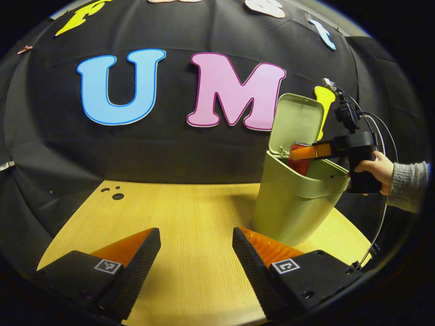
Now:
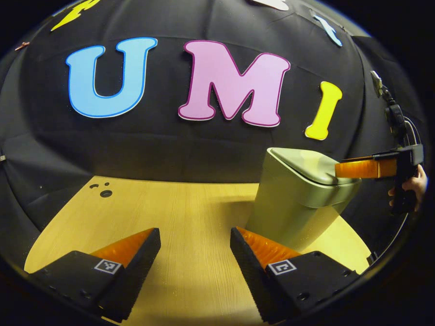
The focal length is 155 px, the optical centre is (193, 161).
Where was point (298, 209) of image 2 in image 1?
[293, 200]
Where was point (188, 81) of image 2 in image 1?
[195, 91]
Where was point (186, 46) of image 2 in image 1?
[193, 59]
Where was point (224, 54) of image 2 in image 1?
[227, 65]
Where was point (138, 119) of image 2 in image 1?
[149, 126]
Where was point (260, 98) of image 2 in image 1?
[259, 105]
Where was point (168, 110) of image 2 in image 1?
[176, 117]
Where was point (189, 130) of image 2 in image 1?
[196, 135]
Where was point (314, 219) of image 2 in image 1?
[310, 209]
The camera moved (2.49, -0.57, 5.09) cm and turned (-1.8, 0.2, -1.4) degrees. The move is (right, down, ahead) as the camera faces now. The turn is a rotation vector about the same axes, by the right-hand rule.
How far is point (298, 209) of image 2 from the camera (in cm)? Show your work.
Match in image 1: (293, 200)
Lens distortion: too large to triangulate
Estimated depth ≈ 20.7 cm
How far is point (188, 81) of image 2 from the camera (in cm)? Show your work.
Match in image 1: (195, 91)
Lens distortion: too large to triangulate
Estimated depth ≈ 39.4 cm
